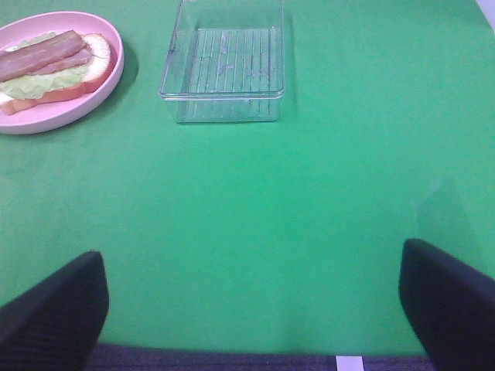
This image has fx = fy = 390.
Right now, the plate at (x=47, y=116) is 420 mm from the gripper tips.
